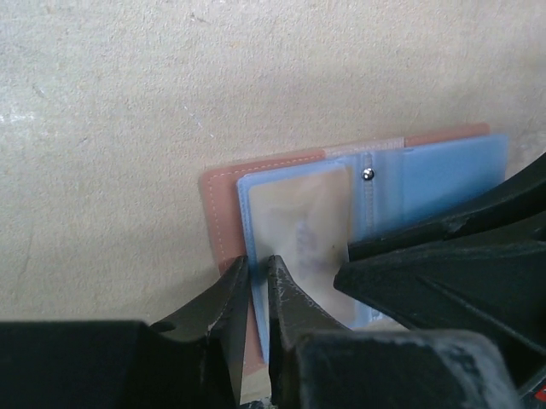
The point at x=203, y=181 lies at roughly 6 inches from the camera.
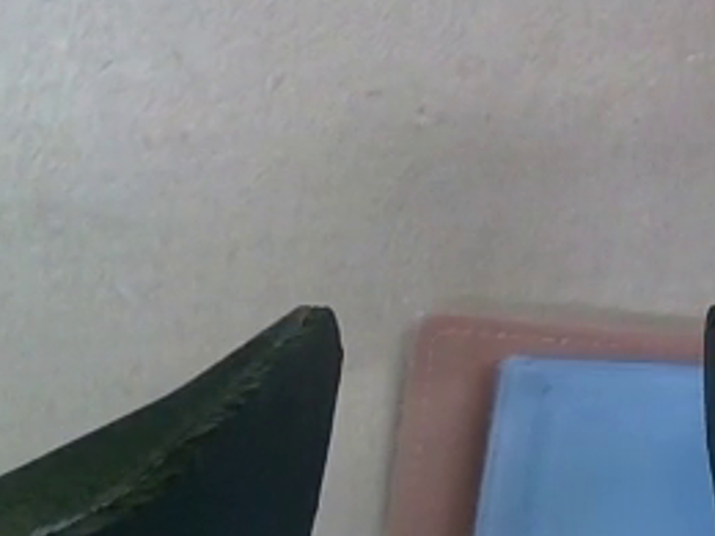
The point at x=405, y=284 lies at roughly 8 inches from the camera.
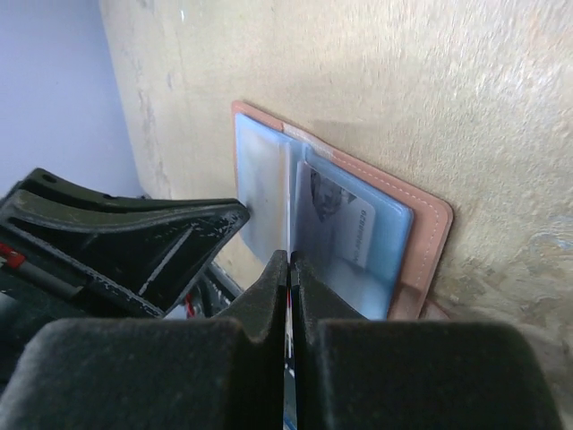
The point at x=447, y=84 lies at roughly 4 inches from the camera.
